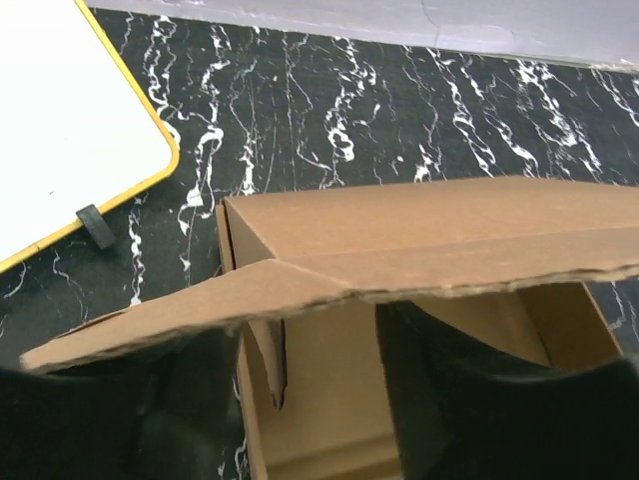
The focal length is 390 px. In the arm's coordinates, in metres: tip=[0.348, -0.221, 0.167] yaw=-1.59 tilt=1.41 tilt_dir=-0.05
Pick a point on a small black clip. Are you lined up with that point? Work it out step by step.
Small black clip: pixel (95, 225)
Spot straight below the gripper: (265, 376)
Offset right in the image ≈ -0.129 m
Offset up in the image ≈ 0.089 m
Image right, in the arm's axes = (cos(yaw), sin(yaw)) = (cos(-1.59), sin(-1.59)) = (-0.019, -1.000)
Image up, in the arm's axes = (-sin(yaw), cos(yaw)) = (1.000, -0.019)
Move = offset right × image right + offset up × image up = -0.129 × (-0.019, -1.000) + 0.089 × (1.000, -0.019) = (0.091, 0.127) m
Goal = tip + move = (0.348, -0.221) + (0.091, 0.127) = (0.439, -0.094) m
Distance to move = √(0.091² + 0.127²) = 0.156 m
Lined up (within 0.02 m)? 0.156 ≥ 0.02, so no
